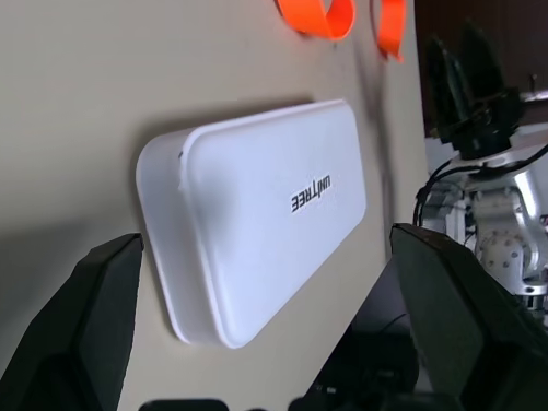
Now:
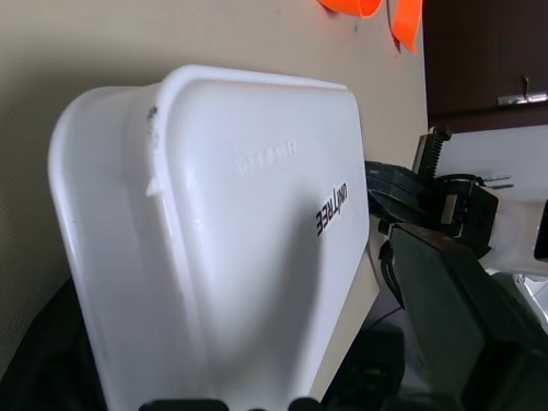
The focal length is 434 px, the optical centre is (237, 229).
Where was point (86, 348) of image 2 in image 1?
moved
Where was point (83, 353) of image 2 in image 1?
moved
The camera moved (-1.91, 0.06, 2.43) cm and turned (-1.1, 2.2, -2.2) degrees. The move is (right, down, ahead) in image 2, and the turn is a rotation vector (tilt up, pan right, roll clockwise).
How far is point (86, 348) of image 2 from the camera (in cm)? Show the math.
In image 1: it moved, so can't triangulate
Estimated depth ≈ 8.1 cm
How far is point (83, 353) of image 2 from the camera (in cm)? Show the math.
In image 1: it moved, so can't triangulate
Estimated depth ≈ 8.0 cm
